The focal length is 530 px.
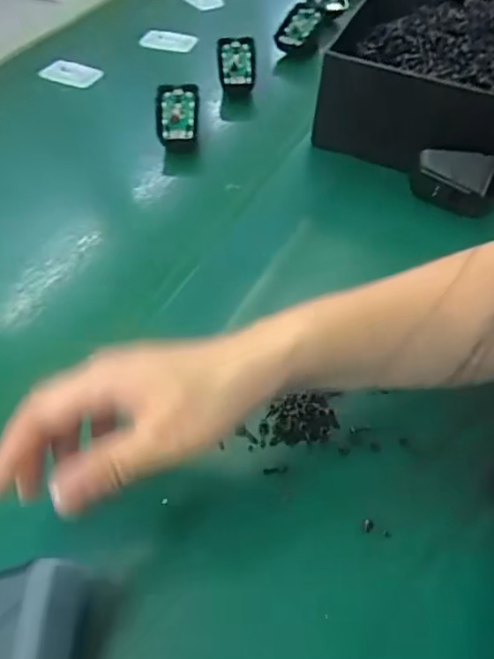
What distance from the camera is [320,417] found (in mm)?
337

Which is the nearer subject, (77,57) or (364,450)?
(364,450)

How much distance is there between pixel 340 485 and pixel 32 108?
1.817 feet

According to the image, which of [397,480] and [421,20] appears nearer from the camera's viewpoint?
[397,480]

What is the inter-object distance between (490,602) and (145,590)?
0.645 feet

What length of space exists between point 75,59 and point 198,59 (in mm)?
156

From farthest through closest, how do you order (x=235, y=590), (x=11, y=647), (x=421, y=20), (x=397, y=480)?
(x=421, y=20) > (x=397, y=480) > (x=235, y=590) > (x=11, y=647)

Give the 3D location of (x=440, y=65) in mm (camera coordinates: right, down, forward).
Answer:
(174, -232, 505)

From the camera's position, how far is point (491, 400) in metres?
0.331

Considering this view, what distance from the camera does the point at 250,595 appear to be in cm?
29.5

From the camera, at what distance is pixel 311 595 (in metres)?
0.296

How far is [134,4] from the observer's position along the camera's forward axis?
75.9 cm

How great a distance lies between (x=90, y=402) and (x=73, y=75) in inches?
21.57

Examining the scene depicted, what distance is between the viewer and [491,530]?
0.306 m

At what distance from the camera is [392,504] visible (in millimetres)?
322

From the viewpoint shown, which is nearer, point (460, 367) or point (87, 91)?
point (460, 367)

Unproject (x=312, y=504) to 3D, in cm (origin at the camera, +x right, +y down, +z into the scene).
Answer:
(4.2, 11.2, 32.3)

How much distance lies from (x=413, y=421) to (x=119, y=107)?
0.541 meters

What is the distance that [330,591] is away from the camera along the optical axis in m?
0.298

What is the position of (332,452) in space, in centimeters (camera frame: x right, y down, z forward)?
(5.5, 8.0, 33.1)

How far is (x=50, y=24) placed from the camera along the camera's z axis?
2.771ft

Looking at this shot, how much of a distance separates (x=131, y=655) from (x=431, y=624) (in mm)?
168

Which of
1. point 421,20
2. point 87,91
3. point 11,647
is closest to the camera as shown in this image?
point 11,647
